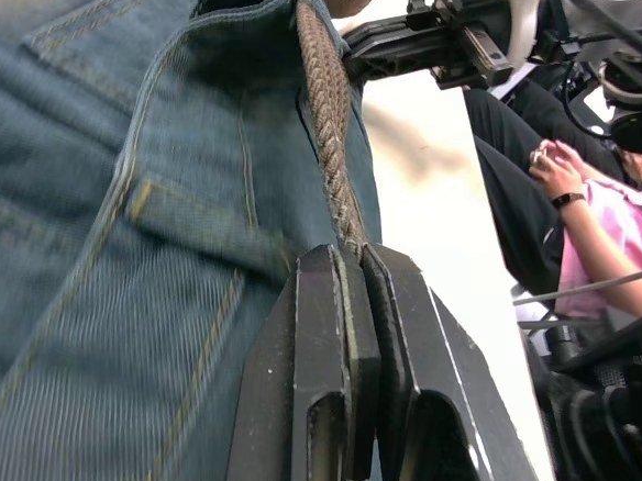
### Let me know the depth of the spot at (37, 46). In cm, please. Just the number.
15.2

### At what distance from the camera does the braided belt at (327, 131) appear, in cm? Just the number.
10.2

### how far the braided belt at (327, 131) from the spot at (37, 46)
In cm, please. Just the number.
12.1

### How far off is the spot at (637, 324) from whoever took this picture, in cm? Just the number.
35.3

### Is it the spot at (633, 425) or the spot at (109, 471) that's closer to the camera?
spot at (109, 471)

